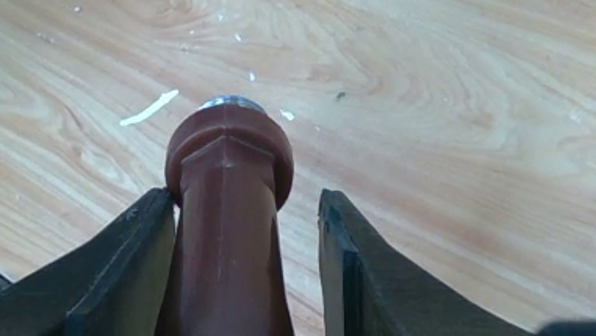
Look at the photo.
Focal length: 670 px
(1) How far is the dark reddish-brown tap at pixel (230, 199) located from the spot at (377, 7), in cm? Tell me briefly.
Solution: My estimate is 19.8 centimetres.
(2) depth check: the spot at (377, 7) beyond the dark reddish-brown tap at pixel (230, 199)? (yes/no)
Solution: yes
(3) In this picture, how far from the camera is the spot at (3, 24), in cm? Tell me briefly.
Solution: About 36.0 centimetres from the camera.
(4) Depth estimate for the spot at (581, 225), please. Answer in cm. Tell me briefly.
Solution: Roughly 26.7 centimetres.
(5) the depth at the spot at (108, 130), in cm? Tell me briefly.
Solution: Maybe 33.3 centimetres.
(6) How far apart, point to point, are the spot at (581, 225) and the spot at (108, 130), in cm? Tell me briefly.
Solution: My estimate is 21.9 centimetres.
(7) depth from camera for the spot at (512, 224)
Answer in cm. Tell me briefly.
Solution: 27.4 centimetres or so.
